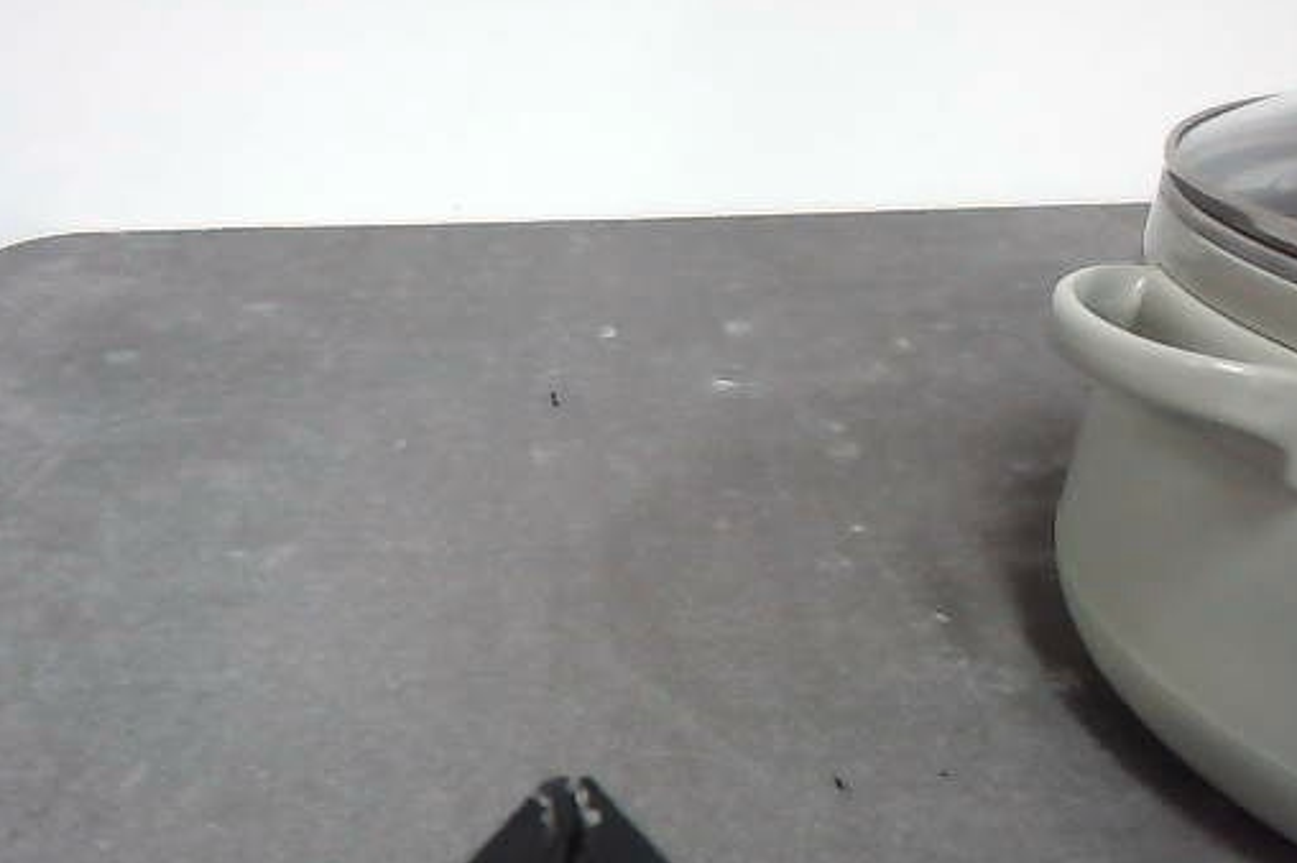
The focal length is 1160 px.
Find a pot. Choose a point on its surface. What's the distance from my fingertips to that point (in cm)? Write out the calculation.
Where the fingertips would meet: at (567, 817), depth ≈ 13.3 cm
Pot: at (1208, 529), depth ≈ 25.5 cm
Forward = object depth - fingertip depth = 25.5 - 13.3 = 12.2 cm
Right of the fingertips ≈ 14.0 cm
Down from the fingertips ≈ -3.9 cm
Distance = √(forward² + right² + down²) = √(12.2² + 14.0² + (-3.9)²) = 19.0 cm
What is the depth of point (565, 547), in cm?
40.8
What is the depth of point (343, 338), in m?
0.58
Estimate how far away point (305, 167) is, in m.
0.72
